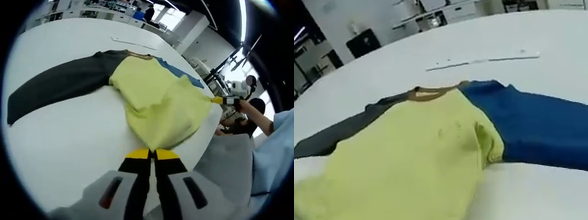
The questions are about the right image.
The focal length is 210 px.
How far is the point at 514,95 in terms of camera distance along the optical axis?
1.044 ft

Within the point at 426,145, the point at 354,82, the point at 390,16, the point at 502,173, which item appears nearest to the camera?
the point at 502,173

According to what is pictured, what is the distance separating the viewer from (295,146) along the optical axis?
1.854 feet

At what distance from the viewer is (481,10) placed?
7.536 ft

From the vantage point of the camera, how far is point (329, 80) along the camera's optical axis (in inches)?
50.44

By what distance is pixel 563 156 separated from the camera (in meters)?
0.198

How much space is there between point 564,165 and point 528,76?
21.5 centimetres

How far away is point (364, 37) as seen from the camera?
255.2 centimetres

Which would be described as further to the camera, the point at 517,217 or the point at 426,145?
the point at 426,145

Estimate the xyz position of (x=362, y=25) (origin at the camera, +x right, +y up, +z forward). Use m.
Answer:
(-1.068, 1.276, 2.677)

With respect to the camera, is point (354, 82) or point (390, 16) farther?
point (390, 16)

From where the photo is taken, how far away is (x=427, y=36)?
39.24 inches

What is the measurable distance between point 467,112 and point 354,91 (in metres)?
0.529

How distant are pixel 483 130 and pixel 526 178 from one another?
0.279ft

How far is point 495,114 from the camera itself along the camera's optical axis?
298mm

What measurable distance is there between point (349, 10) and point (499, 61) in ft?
9.401

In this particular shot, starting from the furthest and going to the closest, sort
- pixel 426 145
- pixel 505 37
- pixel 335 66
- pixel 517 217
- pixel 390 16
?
pixel 335 66 > pixel 390 16 > pixel 505 37 > pixel 426 145 > pixel 517 217

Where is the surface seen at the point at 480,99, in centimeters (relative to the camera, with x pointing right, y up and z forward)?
(6.4, 1.8, 33.9)

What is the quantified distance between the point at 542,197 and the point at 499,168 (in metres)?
0.062

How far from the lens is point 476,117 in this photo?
306mm

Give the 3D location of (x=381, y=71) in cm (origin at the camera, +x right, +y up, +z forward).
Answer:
(-22.3, 15.3, 76.7)

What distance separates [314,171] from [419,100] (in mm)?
275

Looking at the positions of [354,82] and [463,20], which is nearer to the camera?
[354,82]
